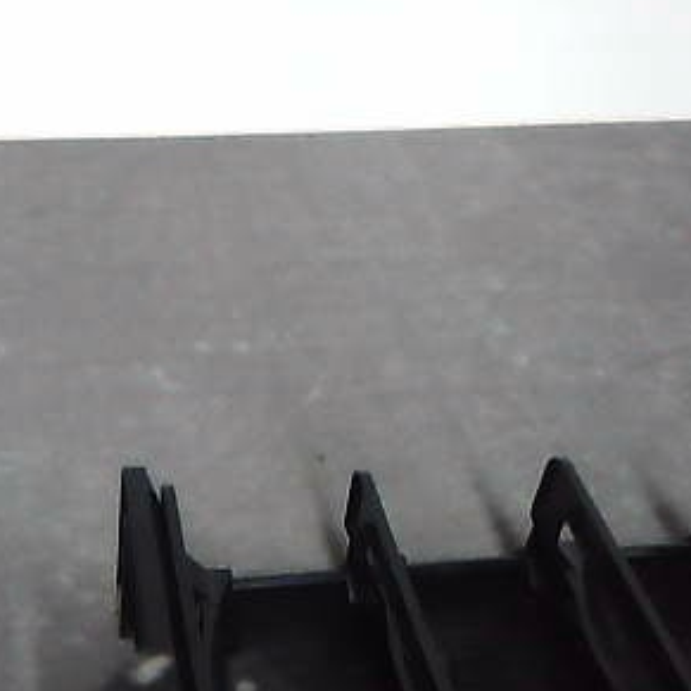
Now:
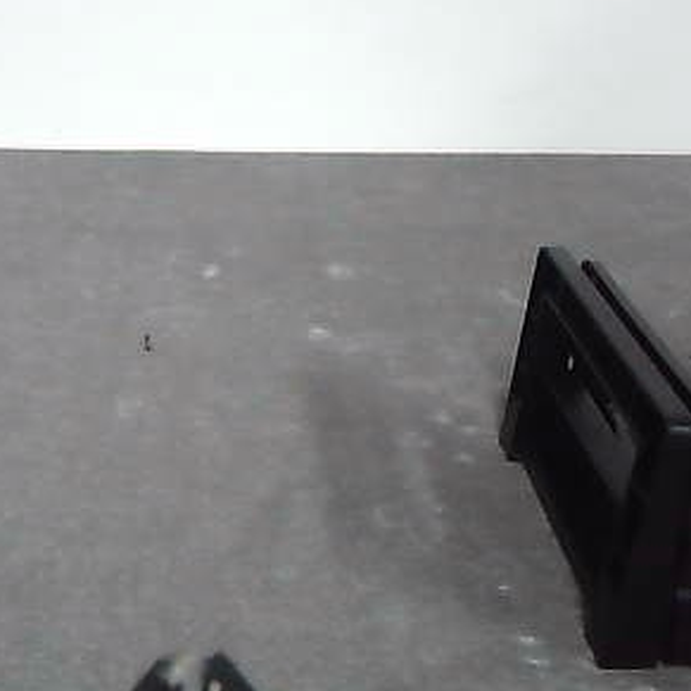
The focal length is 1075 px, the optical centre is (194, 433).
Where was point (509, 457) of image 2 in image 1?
[122, 633]
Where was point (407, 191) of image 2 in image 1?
[83, 205]
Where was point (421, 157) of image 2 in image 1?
[107, 146]
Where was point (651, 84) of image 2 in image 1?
[339, 61]
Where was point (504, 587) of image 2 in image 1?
out of view
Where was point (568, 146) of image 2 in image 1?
[261, 123]
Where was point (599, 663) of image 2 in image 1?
out of view
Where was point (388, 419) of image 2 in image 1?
[8, 587]
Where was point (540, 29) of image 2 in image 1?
[220, 9]
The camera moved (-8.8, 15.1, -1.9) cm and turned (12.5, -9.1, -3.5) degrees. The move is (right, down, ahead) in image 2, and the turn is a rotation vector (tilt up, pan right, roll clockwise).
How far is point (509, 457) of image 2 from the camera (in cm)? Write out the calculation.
In image 1: (122, 633)
Lens distortion: small
With the camera's turn undone = (122, 633) rotated by (-12.5, 9.1, 3.5) degrees = (274, 891)
Parallax in y = 891 - 457 = 434 px
Pixels from centre = 891 - 433 = 458 px
Depth = (focal length * move down - pixels from centre * move ahead) / parallax = (1075 * 15.1 - 458 * (-1.9)) / 434 = (16232.5 - (-870.2)) / 434 = 17102.7 / 434 = 39.4 cm
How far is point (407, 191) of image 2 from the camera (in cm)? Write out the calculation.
In image 1: (83, 205)
Lens distortion: small
With the camera's turn undone = (83, 205) rotated by (-12.5, 9.1, 3.5) degrees = (262, 443)
Parallax in y = 443 - 191 = 252 px
Pixels from centre = 443 - 433 = 10 px
Depth = (focal length * move down - pixels from centre * move ahead) / parallax = (1075 * 15.1 - 10 * (-1.9)) / 252 = (16232.5 - (-19)) / 252 = 16251.5 / 252 = 64.5 cm
